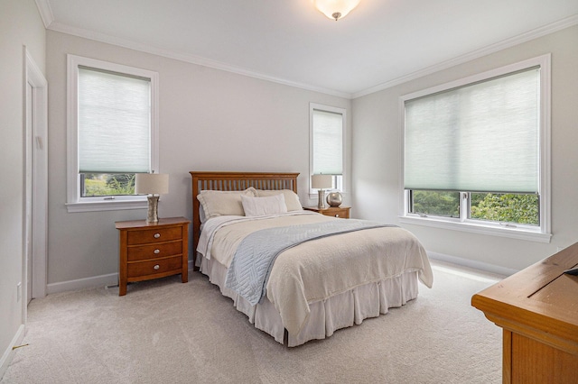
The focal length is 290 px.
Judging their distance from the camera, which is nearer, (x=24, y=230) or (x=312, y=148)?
(x=24, y=230)

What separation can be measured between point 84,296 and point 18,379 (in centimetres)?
135

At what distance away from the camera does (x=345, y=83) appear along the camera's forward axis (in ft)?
16.4

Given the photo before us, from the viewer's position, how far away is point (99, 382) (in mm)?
1750

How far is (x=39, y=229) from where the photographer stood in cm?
298

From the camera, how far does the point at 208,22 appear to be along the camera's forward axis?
306 cm

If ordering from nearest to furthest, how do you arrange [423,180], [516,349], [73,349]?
[516,349], [73,349], [423,180]

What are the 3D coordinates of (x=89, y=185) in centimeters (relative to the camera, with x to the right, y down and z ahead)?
(-233, -8, 339)

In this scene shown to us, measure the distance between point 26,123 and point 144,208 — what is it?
5.05 ft

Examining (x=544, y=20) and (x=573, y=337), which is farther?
(x=544, y=20)

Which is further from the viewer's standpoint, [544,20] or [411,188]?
[411,188]

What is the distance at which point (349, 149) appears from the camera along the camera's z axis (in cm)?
568

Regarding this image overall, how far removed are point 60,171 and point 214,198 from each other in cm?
166

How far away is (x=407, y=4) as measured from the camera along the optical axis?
2746 millimetres

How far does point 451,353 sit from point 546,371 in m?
1.72

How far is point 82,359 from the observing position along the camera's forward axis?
198 centimetres

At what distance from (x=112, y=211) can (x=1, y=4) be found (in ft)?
7.12

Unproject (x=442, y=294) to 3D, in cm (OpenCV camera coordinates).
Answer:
(161, 108, 304)

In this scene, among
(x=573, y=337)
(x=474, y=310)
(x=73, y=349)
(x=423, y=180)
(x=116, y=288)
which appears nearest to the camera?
(x=573, y=337)

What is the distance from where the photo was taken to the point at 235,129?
4.33 meters

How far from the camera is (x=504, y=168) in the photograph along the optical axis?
3568 mm

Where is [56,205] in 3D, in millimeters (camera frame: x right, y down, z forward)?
(-2509, 141, 3123)

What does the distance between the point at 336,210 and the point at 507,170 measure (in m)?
2.33
